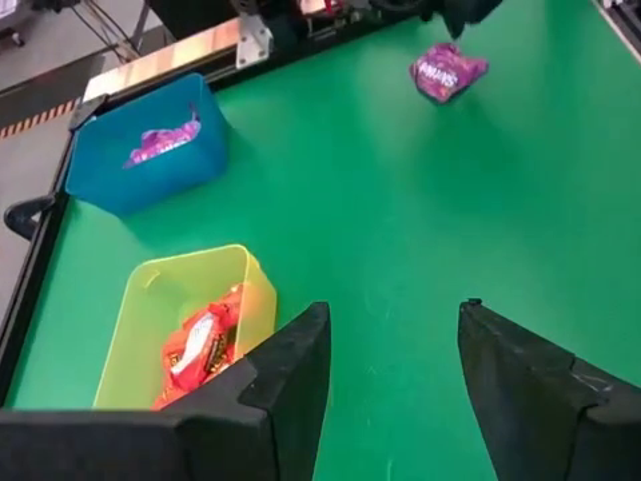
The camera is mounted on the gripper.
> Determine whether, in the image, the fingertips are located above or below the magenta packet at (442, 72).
Below.
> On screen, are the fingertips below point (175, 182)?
Yes.
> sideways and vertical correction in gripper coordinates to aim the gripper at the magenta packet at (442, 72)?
Right: 85 millimetres; up: 72 millimetres.
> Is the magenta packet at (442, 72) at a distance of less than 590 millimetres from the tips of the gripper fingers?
Yes.
